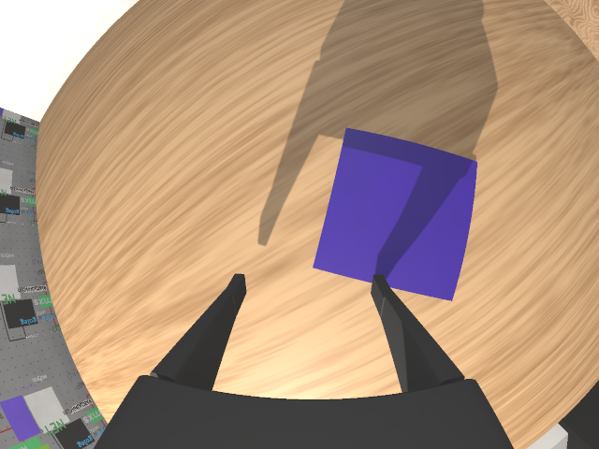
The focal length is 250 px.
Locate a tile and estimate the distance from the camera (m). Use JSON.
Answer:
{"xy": [398, 214], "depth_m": 0.165}

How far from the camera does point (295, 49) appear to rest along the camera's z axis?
0.645 ft

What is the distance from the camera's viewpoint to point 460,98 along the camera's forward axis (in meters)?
0.16

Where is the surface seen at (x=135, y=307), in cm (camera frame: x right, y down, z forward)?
(-17.8, 9.0, 21.6)

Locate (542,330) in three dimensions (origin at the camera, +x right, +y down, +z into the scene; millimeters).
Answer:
(220, 96, 131)

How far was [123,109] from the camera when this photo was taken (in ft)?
0.80

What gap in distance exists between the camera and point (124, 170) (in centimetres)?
23.2

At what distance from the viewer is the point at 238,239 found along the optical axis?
0.636 feet

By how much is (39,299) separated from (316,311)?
0.48 m

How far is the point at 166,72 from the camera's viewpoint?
0.23 m

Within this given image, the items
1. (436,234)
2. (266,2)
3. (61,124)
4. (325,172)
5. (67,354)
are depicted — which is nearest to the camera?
(436,234)

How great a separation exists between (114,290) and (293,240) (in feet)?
0.74

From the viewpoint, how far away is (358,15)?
186 mm

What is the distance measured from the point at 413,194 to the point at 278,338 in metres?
0.15

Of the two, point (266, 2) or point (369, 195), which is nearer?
point (369, 195)

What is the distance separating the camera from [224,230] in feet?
0.65

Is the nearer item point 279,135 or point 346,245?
point 346,245

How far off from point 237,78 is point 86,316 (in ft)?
1.20
